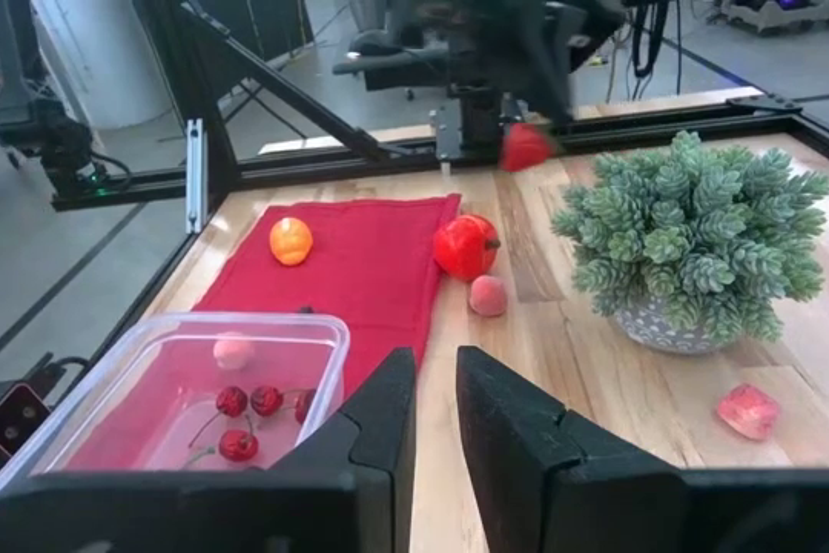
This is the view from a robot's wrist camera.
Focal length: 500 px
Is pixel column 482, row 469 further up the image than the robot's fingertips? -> no
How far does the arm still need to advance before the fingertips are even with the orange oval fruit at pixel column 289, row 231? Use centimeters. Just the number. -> 40.7
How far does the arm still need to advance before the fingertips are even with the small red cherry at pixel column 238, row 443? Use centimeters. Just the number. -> 17.0
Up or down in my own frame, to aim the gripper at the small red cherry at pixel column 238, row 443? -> down
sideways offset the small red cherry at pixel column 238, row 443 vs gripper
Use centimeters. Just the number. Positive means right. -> -10.8
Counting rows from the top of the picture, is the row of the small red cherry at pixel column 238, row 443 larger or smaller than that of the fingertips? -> larger
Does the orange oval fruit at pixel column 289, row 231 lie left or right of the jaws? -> left
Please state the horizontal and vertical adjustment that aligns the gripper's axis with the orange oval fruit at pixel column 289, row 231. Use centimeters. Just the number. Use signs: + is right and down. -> -11.4, 8.0
